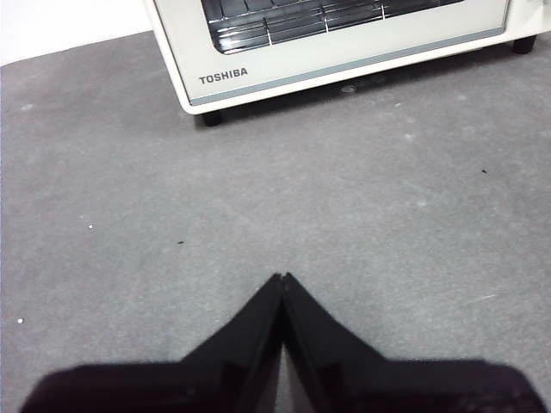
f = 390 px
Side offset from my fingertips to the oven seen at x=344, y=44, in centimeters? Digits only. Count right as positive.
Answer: 5.4
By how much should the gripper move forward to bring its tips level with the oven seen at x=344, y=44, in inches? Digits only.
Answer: 10.6
